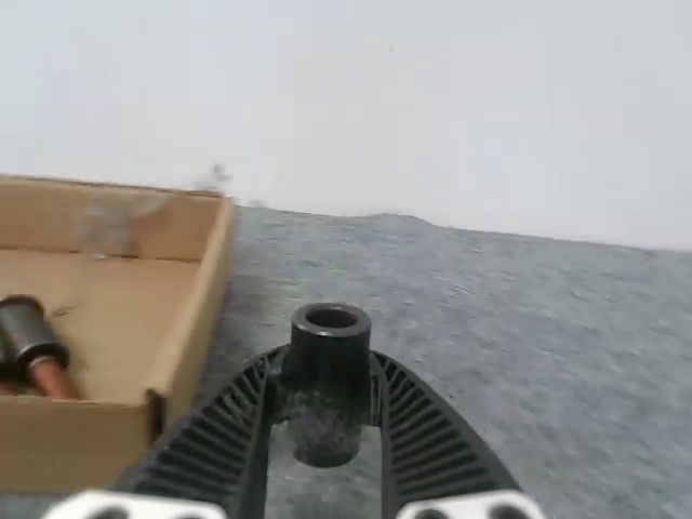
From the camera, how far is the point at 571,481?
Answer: About 18.3 cm
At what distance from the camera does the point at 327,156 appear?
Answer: About 37.6 cm
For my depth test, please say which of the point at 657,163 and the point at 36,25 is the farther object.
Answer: The point at 657,163
